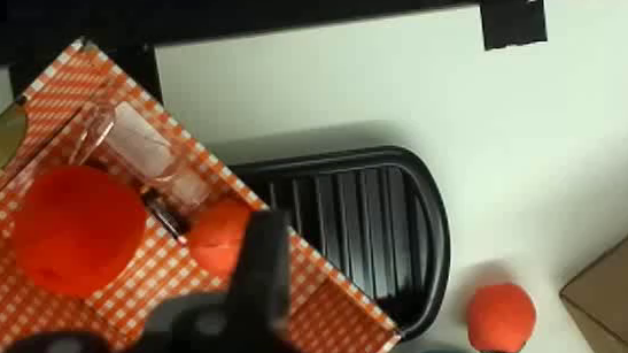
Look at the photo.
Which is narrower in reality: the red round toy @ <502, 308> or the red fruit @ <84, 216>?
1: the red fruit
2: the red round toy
2
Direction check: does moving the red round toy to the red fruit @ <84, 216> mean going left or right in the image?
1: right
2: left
2
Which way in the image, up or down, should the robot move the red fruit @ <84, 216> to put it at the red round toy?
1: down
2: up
1
